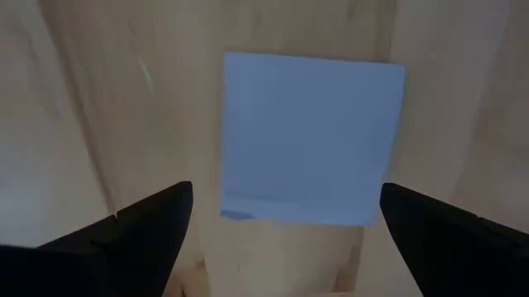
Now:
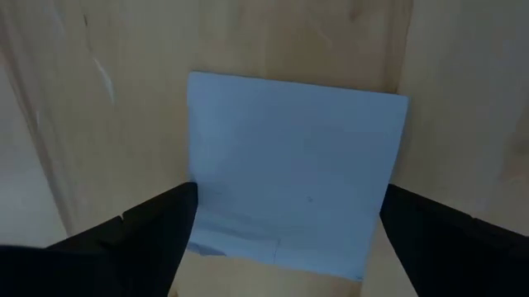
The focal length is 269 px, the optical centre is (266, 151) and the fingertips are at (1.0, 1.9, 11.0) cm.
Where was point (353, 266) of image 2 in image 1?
[363, 216]
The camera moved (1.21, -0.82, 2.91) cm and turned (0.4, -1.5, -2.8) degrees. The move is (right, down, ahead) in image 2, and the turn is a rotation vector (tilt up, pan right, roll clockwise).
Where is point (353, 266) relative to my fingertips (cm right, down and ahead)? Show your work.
Same point in image 1: (363, 216)
Lens distortion: small
Without the rotation = (363, 216) rotated by (-0.4, 1.5, 2.8) degrees = (368, 224)
Shift in y = 224 - 266 = -42 px
Pixels from centre = 224 - 151 = 73 px
Depth = (focal length * move down - pixels from centre * move ahead) / shift = (269 * (-0.82) - 73 * 2.91) / (-42) = (-220.58 - 212.43) / (-42) = -433.01 / (-42) = 10.3 cm
Right of the camera = (x - centre x) * depth / focal length = (353 - 266) * 10.3 / 269 = 3.3 cm
Down from the camera = (y - centre y) * depth / focal length = (266 - 151) * 10.3 / 269 = 4.4 cm
From the fingertips = (right, down, depth) - fingertips = (3.3, 4.4, 10.3) - (1.0, 1.9, 11.0) = (2.3, 2.5, -0.7) cm
Between the fingers? no
